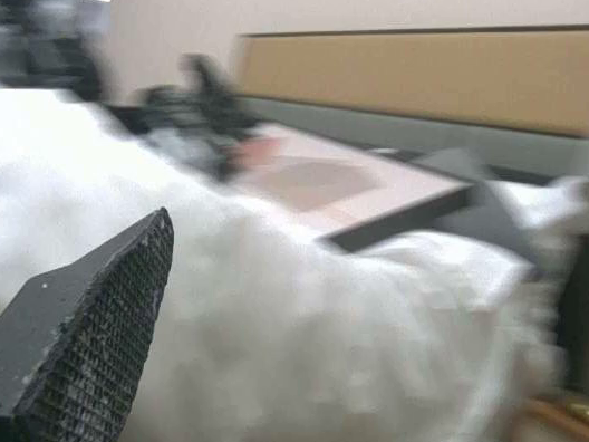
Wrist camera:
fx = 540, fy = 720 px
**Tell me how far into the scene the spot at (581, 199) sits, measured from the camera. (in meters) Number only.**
1.041

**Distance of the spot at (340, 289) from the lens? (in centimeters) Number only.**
72.1

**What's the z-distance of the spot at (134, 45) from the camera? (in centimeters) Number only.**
281.3

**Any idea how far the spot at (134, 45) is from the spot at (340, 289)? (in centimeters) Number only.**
237.8

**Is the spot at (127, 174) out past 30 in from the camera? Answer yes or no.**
no

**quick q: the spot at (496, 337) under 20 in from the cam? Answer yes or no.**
no

